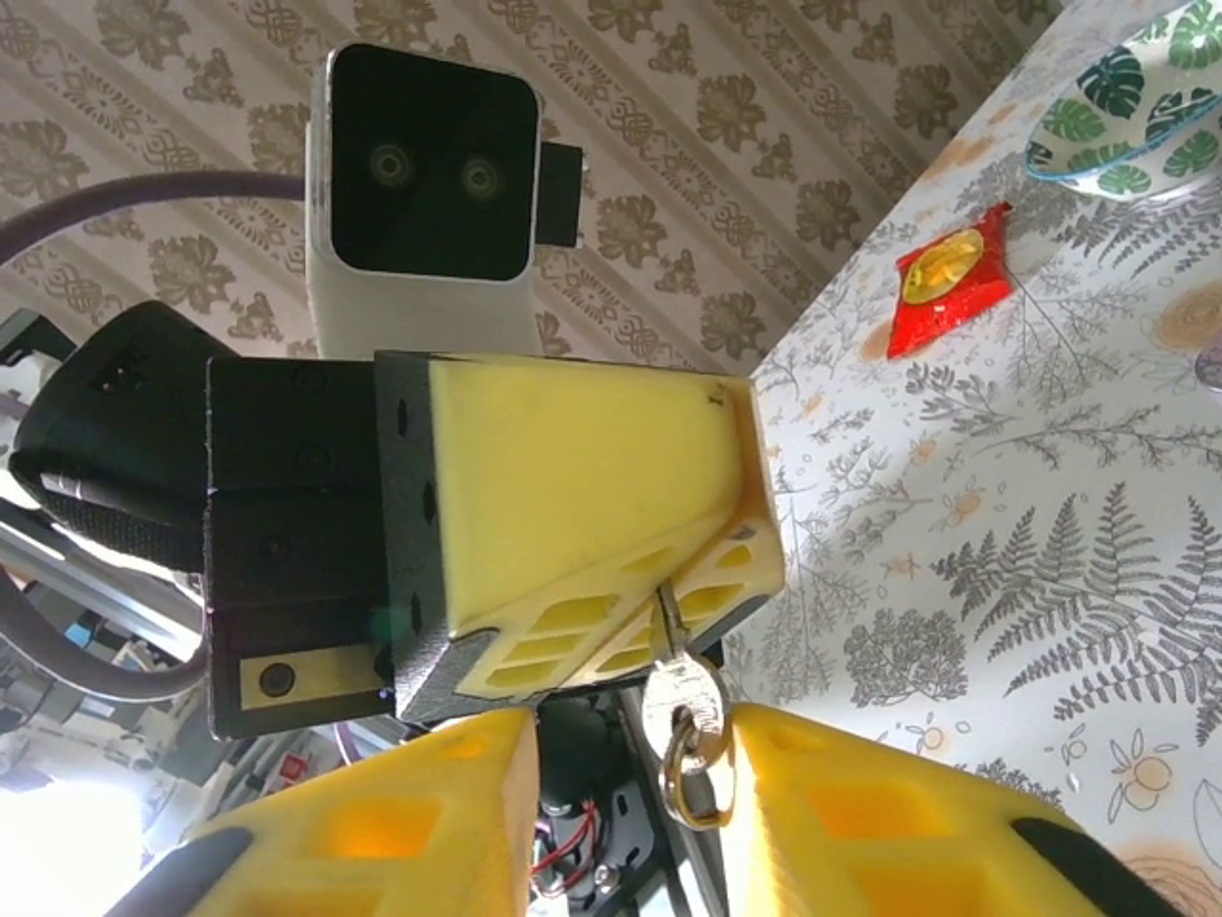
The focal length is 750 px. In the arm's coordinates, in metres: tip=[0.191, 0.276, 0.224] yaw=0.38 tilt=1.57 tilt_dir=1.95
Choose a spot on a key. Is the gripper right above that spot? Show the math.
Key: at (673, 698)
Spot straight below the gripper: (626, 742)
Error right in the picture ≈ 0.007 m
Error up in the picture ≈ 0.005 m
Picture right, in the arm's axes = (cos(yaw), sin(yaw)) = (cos(0.38), sin(0.38)) = (0.929, 0.371)
Picture up, in the arm's axes = (-sin(yaw), cos(yaw)) = (-0.371, 0.929)
Move = error right * picture right + error up * picture up = 0.007 * (0.929, 0.371) + 0.005 * (-0.371, 0.929) = (0.005, 0.007) m
New position = tip + move = (0.191, 0.276) + (0.005, 0.007) = (0.196, 0.283) m
Distance to move = sqrt(0.005^2 + 0.007^2) = 0.009 m
Lined up (within 0.02 m)? 0.009 < 0.02, so yes
